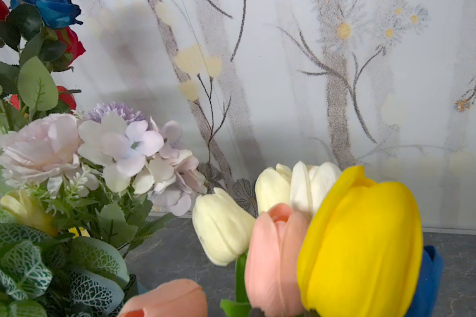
Prompt: Planning a pinch grasp on the bloom at x=222, y=221: how wide is it? Use mm. Don't use digits.
Response: Twenty-nine millimetres.

